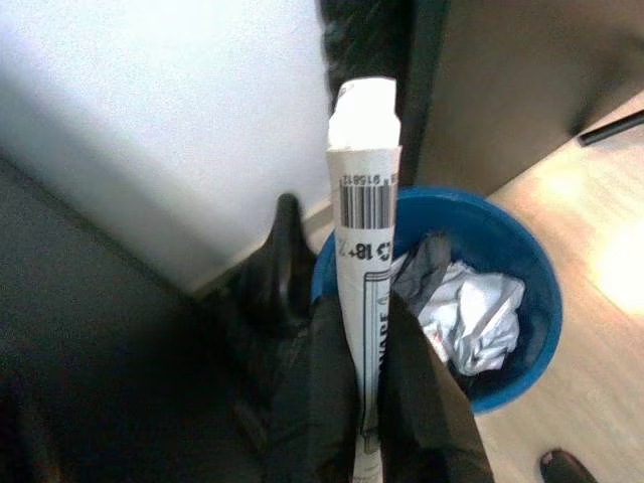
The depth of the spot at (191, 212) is 24.6 inches.
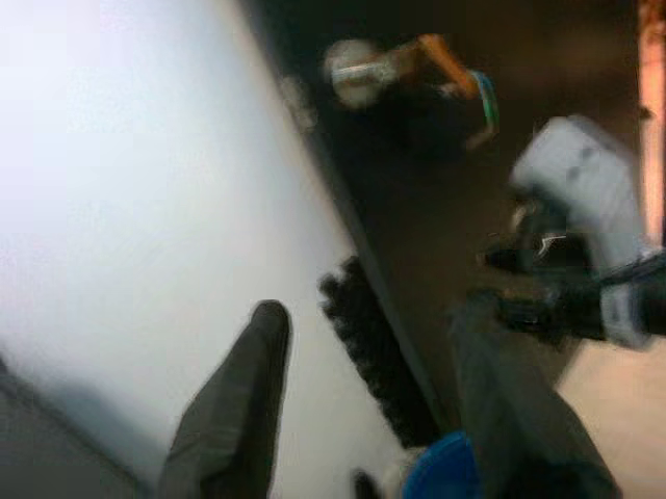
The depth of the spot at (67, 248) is 17.4 inches.
